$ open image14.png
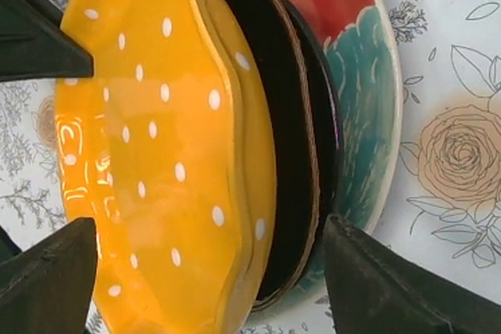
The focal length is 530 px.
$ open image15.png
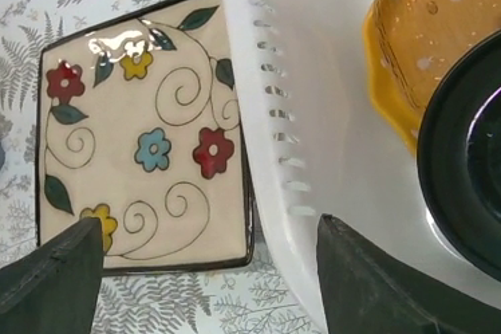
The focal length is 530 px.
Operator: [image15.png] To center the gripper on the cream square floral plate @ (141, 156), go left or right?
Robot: left
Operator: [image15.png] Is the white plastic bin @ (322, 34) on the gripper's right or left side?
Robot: right
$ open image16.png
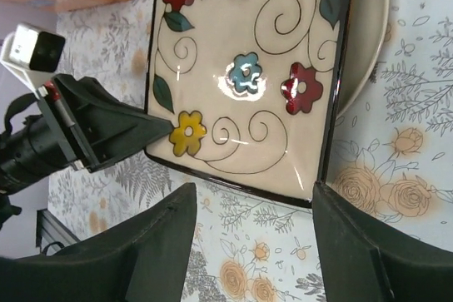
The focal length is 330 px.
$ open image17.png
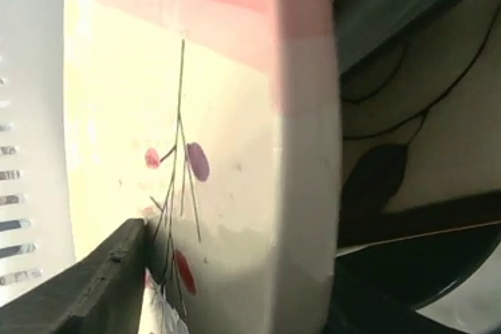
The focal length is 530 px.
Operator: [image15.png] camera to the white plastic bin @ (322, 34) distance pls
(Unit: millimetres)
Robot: 328
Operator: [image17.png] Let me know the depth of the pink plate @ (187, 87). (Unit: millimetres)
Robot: 108
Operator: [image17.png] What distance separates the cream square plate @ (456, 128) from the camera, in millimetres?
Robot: 129
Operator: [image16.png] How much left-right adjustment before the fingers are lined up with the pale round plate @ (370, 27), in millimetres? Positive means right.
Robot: +83
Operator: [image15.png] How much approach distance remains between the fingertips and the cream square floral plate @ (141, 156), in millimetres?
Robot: 194
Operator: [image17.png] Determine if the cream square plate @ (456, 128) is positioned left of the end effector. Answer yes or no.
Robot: no
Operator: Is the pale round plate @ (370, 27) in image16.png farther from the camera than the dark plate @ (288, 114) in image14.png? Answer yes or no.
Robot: yes
